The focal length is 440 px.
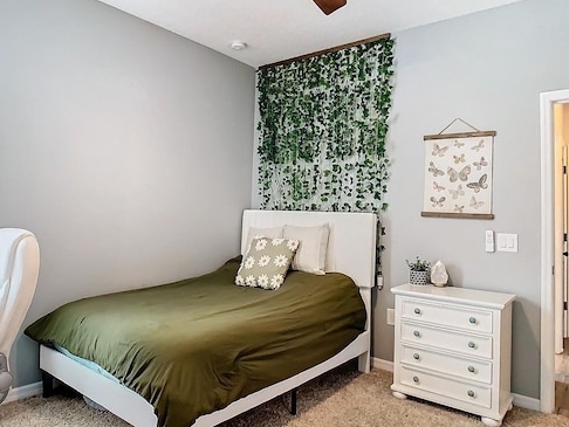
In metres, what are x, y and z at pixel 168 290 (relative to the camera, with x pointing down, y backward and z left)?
(0.57, -3.16, 0.86)

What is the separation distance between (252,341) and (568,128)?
4.39m

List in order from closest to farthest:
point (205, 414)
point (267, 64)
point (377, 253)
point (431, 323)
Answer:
point (205, 414), point (431, 323), point (377, 253), point (267, 64)

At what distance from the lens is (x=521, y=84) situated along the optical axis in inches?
119

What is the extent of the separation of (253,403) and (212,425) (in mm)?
302

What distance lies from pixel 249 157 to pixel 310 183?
0.77m

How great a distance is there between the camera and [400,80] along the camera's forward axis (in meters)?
3.55

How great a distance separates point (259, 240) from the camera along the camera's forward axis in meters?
3.67

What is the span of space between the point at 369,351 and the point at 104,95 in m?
2.80

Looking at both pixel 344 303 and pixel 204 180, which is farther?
pixel 204 180

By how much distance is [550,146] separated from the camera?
9.52ft

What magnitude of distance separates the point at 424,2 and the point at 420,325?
220 centimetres

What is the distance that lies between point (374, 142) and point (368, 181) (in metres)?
0.33

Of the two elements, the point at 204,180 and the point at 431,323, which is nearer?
the point at 431,323

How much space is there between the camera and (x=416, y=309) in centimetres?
295

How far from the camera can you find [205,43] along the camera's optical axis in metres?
3.85

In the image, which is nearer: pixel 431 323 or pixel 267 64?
pixel 431 323

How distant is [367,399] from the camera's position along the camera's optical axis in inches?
115

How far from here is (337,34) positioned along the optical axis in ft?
11.8

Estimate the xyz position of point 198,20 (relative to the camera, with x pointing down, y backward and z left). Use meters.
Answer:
(-1.48, -3.38, 0.66)

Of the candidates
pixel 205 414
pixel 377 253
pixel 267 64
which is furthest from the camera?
pixel 267 64

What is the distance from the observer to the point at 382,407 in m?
2.79

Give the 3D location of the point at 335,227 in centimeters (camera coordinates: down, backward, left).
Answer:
(12, -366, -42)
